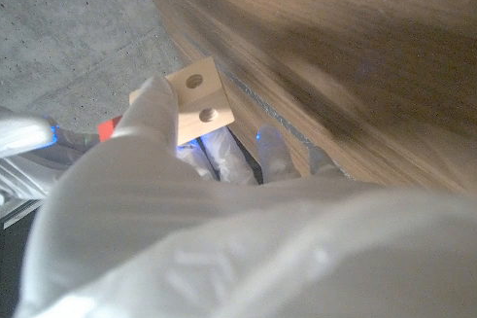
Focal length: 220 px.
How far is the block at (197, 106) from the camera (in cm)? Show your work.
Actual size: about 3.9 cm
Opposite edges: (184, 68), (206, 132)
Size in pixels = sqrt((206 - 184)^2 + (132 - 68)^2) = 68 px
Distance from the camera = focal length * actual size / size in pixels = 220 * 3.9 / 68 = 12.6 cm
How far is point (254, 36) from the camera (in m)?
0.236
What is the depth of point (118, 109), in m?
0.733
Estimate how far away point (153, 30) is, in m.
0.651
